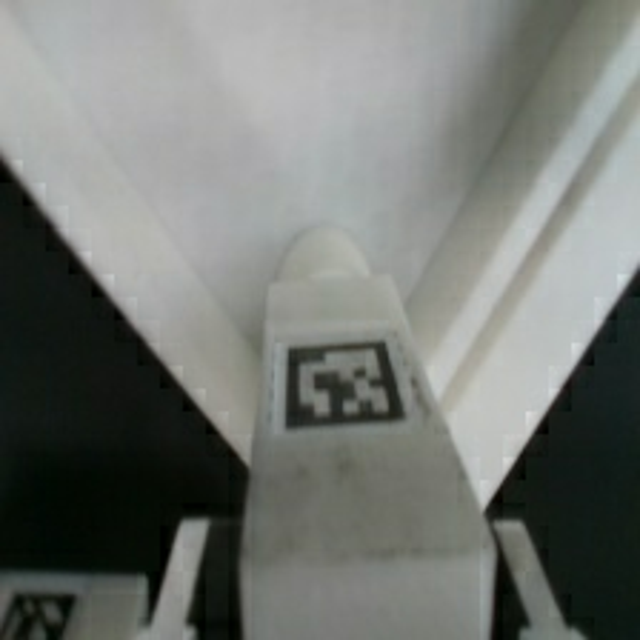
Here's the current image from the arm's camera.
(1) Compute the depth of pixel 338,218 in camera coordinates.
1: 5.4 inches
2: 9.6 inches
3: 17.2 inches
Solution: 1
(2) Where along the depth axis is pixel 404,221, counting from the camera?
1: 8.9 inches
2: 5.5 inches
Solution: 2
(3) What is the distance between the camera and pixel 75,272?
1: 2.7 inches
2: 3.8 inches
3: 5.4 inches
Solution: 3
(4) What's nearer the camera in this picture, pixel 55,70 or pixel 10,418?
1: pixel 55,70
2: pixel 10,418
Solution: 1
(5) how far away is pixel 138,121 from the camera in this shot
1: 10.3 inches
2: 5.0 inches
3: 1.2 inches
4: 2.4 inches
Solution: 2
